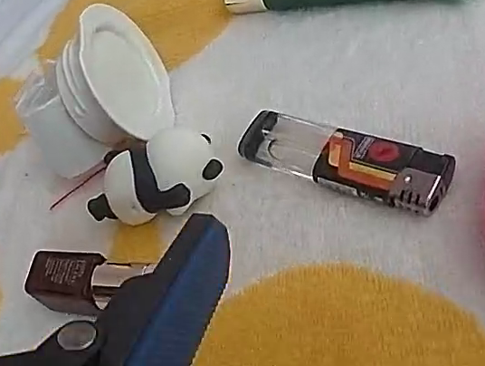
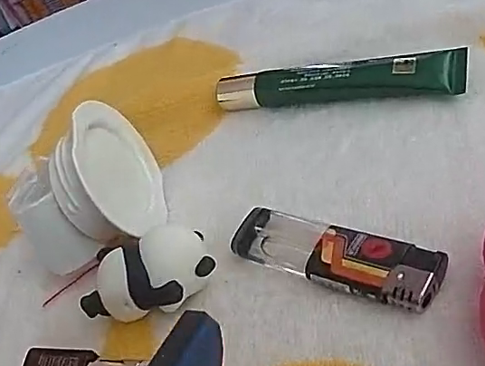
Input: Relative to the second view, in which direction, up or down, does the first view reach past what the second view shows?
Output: down
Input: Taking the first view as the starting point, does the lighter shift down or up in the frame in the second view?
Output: down
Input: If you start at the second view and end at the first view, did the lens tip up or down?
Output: down
